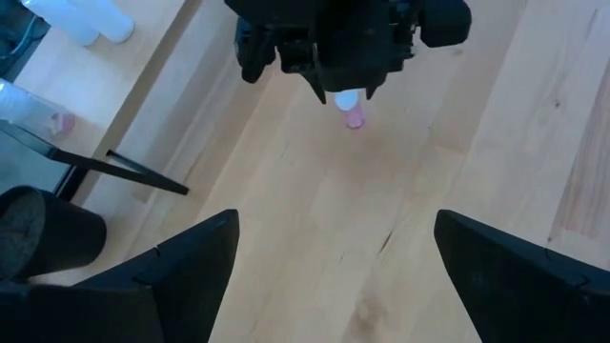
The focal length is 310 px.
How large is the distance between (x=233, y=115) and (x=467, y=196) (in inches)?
12.86

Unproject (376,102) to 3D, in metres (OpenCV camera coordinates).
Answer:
(0.088, -0.092, 0.392)

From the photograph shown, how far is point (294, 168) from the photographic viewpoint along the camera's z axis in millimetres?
398

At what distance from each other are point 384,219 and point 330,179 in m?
0.081

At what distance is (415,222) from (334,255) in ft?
0.319

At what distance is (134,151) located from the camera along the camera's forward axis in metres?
0.490

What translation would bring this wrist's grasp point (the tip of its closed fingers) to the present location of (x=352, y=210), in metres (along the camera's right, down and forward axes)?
(0.042, 0.022, 0.250)

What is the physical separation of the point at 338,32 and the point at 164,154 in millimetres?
368

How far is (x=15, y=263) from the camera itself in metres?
0.369

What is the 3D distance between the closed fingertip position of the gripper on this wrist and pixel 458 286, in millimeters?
42

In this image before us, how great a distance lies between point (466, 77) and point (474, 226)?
33.8 centimetres

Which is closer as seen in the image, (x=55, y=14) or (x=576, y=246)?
(x=576, y=246)

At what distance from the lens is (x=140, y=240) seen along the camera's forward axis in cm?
43.6

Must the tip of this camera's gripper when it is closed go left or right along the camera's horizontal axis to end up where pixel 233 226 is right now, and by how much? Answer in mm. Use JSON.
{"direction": "left", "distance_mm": 36}

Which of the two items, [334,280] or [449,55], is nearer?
[334,280]

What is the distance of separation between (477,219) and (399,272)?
0.097 meters

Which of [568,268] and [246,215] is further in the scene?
[246,215]

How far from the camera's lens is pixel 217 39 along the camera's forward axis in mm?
511

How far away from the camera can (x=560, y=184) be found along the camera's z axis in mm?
306

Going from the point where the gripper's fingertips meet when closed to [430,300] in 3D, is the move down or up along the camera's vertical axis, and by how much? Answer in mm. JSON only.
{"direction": "down", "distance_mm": 108}

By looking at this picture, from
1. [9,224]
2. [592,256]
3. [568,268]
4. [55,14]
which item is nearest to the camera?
[568,268]

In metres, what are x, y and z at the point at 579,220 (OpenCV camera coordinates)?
(0.261, 0.044, 0.293)

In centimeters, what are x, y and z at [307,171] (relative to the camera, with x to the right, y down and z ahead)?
(0.0, -0.3, 39.2)

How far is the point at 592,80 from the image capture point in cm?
32.6

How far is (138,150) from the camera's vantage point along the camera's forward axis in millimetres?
489

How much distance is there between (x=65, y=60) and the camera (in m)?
0.366

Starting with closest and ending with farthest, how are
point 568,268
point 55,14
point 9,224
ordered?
point 568,268
point 55,14
point 9,224
